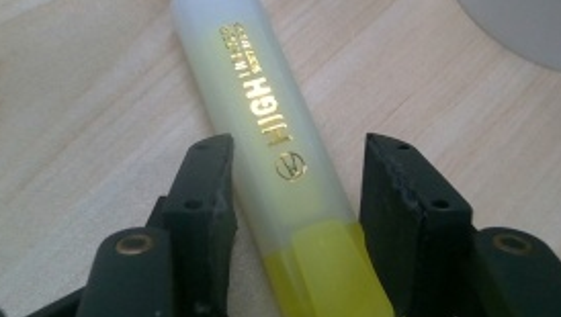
Query: Depth estimate for point (199, 25), please. Use a full sentence.
Result: The picture puts point (199, 25) at a depth of 0.127 meters.
Query: If I drew a straight line from the yellow highlighter near (273, 133) to point (559, 109), how long would it be? Use a full sentence.
Result: As the crow flies, the yellow highlighter near (273, 133) to point (559, 109) is 0.105 meters.
Query: Could you work out the distance between point (504, 52) and point (103, 68)? Use a full sentence.
Result: A string stretched from point (504, 52) to point (103, 68) would measure 0.131 meters.
Query: Distance of the yellow highlighter near (273, 133) from camera < 0.18 meters?
Result: Yep.
Query: Need to know how much deeper point (504, 52) is than point (103, 68). Use a full sentence.
Result: The depth of point (504, 52) minus the depth of point (103, 68) comes out to 0.026 meters.
Query: Compared with point (451, 121), is point (197, 191) closer to the camera?
Result: Yep.
Query: For this image, determine the depth of point (559, 109). Use a full sentence.
Result: Along the camera's viewing axis, point (559, 109) is 0.148 meters out.
Query: How far does point (349, 33) lie from the point of view of this shot? Use a full sentence.
Result: Point (349, 33) appears at a camera distance of 0.146 meters.
